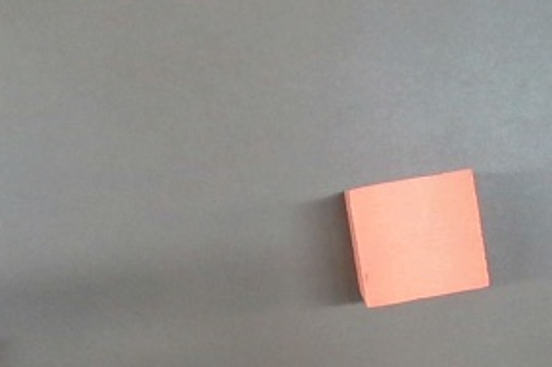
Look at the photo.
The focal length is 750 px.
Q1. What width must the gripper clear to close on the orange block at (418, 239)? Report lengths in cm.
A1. 6.2

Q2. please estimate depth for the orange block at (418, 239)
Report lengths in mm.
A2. 365

